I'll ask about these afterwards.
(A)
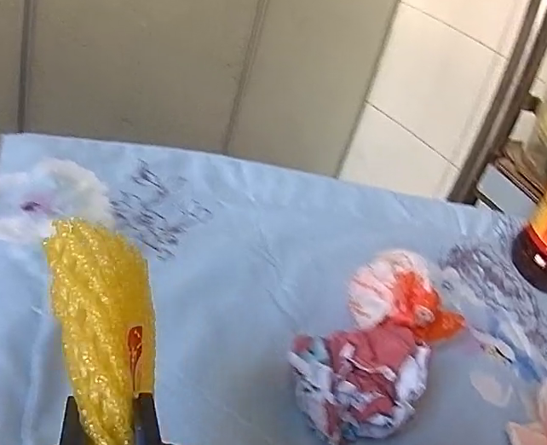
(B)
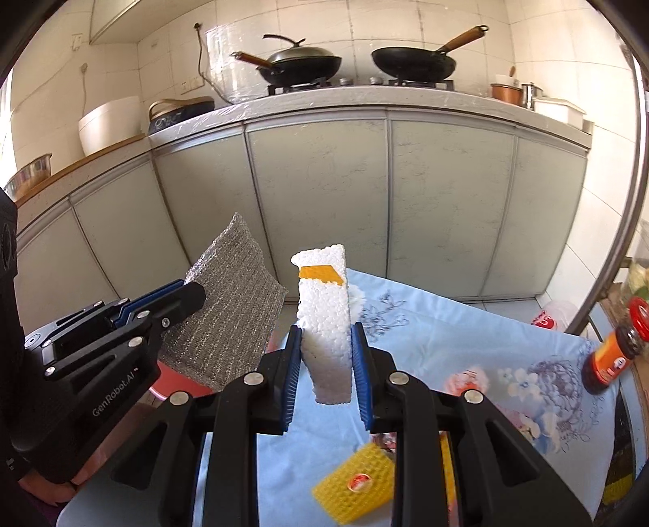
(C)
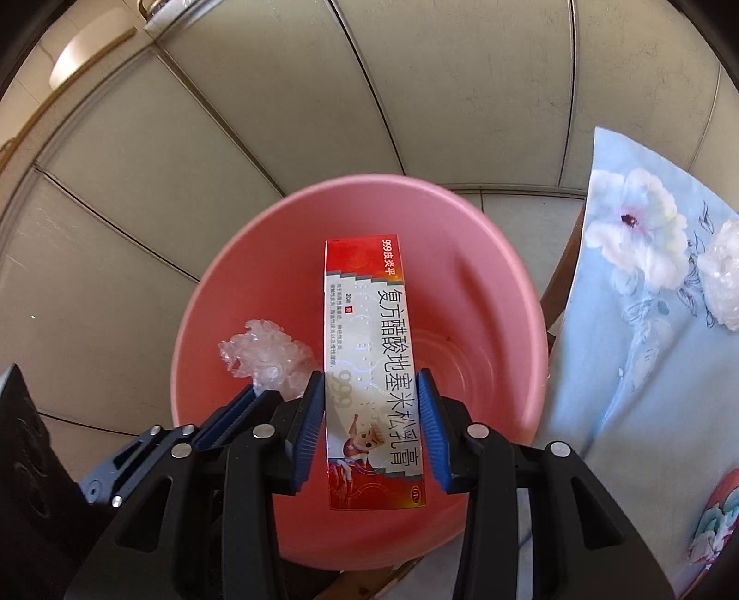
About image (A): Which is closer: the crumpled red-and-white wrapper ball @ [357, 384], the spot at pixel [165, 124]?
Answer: It's the crumpled red-and-white wrapper ball @ [357, 384].
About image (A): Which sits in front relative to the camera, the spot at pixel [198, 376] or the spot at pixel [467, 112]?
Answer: Looks like the spot at pixel [198, 376].
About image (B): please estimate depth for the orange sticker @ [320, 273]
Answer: Estimated at 0.150 metres.
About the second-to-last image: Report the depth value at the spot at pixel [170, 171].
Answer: I'd estimate 0.700 metres.
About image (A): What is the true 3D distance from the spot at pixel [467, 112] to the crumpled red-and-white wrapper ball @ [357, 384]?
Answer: 0.921 metres
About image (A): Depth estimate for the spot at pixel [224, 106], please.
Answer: The depth is 0.942 metres.
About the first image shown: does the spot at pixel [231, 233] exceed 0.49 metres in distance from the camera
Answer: No
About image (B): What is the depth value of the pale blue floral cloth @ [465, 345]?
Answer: Around 0.276 metres.
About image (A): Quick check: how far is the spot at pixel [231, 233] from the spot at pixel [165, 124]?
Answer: Somewhere around 0.588 metres.
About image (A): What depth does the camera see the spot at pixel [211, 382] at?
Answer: The camera is 0.240 metres from the spot at pixel [211, 382].
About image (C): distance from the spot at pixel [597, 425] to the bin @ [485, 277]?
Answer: Just about 0.079 metres.
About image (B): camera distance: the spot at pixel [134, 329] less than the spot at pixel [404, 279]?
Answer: Yes
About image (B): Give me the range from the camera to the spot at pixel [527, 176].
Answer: The spot at pixel [527, 176] sits about 0.554 metres away.
